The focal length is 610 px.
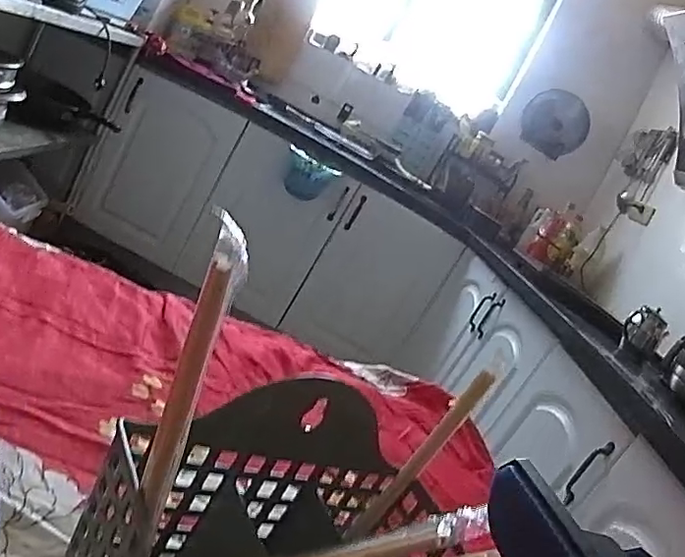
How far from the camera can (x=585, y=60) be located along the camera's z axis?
92.79 inches

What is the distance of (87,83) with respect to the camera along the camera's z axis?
1.787 m

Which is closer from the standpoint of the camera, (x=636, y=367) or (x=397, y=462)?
(x=397, y=462)

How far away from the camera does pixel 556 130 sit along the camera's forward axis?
239.0 cm

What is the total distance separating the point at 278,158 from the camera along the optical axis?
1882 mm

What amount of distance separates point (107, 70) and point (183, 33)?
0.524 metres

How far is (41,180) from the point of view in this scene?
5.642 feet

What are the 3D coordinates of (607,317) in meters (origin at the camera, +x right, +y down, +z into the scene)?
(0.726, 0.096, 1.537)

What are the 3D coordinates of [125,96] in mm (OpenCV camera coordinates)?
(-681, -598, 1811)

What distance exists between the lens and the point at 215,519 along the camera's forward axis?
0.810ft

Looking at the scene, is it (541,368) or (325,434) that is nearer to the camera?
(325,434)

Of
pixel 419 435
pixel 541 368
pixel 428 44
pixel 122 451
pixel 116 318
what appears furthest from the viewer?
pixel 428 44

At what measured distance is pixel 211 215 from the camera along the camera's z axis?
1.931 metres

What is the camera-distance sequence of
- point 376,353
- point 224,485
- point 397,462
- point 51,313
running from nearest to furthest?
point 224,485 < point 51,313 < point 397,462 < point 376,353

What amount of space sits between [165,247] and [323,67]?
3.274ft

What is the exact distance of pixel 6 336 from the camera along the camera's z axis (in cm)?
39.7

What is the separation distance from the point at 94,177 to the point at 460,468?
5.433 ft

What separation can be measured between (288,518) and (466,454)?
42.3 cm

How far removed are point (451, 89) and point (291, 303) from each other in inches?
45.89

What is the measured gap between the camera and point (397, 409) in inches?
26.91

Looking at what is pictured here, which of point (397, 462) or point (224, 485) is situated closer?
point (224, 485)

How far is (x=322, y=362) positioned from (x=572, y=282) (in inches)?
65.42

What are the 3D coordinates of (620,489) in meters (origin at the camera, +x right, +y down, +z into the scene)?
(0.429, 0.302, 0.804)
